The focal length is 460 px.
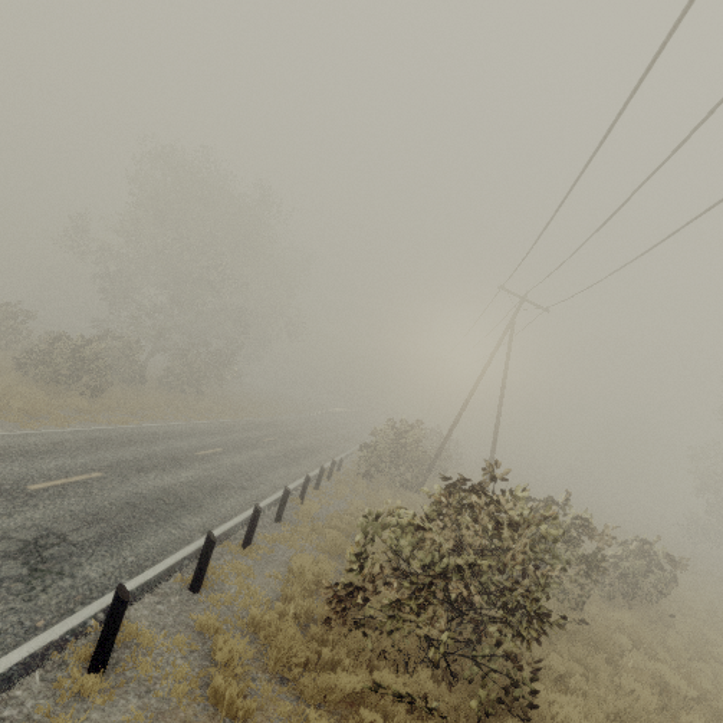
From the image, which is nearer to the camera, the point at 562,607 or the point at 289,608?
the point at 289,608

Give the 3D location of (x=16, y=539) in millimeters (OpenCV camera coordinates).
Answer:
(-5721, 2968, 7896)

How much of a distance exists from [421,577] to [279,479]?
12.0 m

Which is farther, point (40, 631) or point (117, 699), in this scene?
point (40, 631)

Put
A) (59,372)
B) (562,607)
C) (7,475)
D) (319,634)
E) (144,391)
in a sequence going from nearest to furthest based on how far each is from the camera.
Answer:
(319,634) < (7,475) < (562,607) < (59,372) < (144,391)

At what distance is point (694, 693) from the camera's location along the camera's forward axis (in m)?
9.60

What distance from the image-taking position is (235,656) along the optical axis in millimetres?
6289

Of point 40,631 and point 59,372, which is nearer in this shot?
point 40,631

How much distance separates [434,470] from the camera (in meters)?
29.7

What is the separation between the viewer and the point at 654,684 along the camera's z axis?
32.0 ft

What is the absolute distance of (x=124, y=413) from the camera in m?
21.8

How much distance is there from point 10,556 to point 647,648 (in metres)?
14.4

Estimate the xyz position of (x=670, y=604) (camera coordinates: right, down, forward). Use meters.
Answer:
(11.48, 9.01, 16.69)

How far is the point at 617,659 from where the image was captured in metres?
10.8

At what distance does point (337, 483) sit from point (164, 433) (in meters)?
7.63

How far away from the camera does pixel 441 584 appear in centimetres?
739

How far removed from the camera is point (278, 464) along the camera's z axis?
1998 cm

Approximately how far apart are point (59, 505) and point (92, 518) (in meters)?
0.76

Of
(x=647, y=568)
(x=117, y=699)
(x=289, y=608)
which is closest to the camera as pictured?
(x=117, y=699)

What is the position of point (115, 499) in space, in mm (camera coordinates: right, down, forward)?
(-5625, 3175, 10814)
